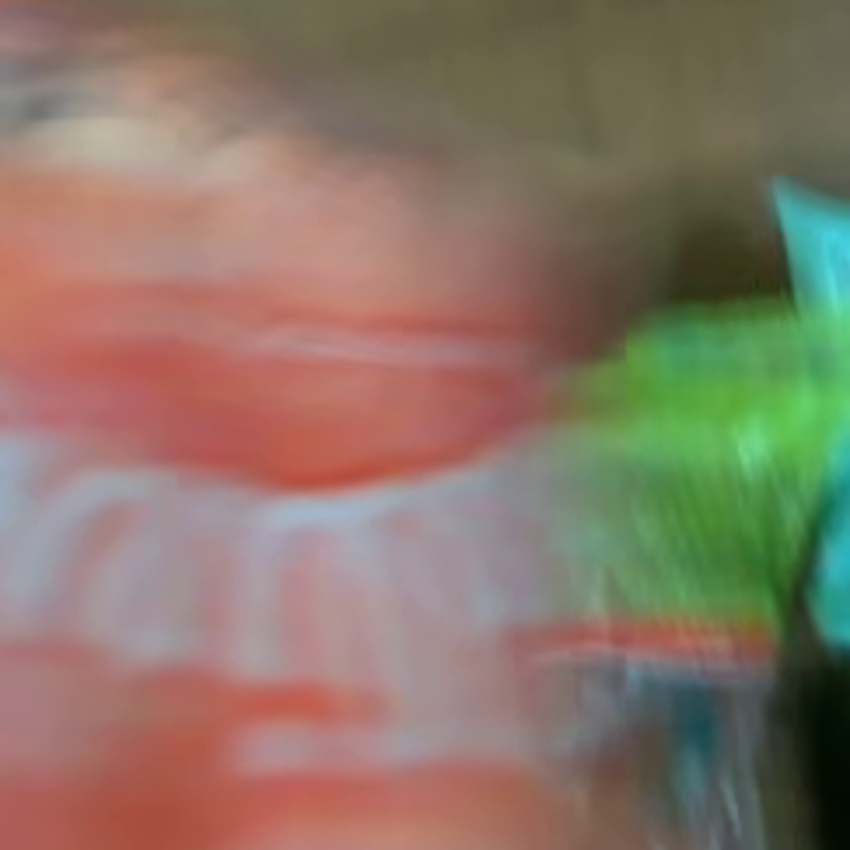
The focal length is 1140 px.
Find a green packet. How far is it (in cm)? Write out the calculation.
Pixel: (718, 407)
Edges: (699, 666), (739, 304)
Size in pixels = √((739 - 699)² + (666 - 304)²) = 364 px
True size ≈ 7.7 cm
Distance from the camera = focal length · true size / size in pixels = 1140 · 7.7 / 364 = 24.1 cm
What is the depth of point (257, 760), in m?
0.225
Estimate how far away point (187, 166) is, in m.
0.259
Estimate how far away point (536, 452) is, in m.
0.239
